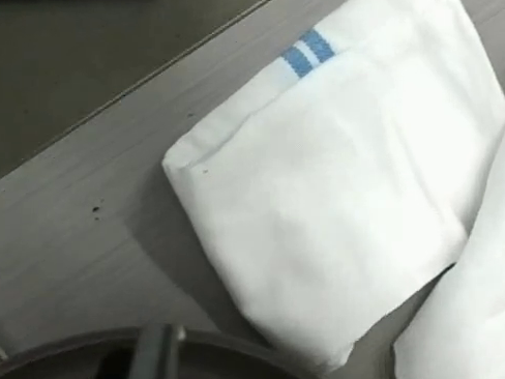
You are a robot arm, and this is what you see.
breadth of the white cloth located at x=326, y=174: 7.8 inches
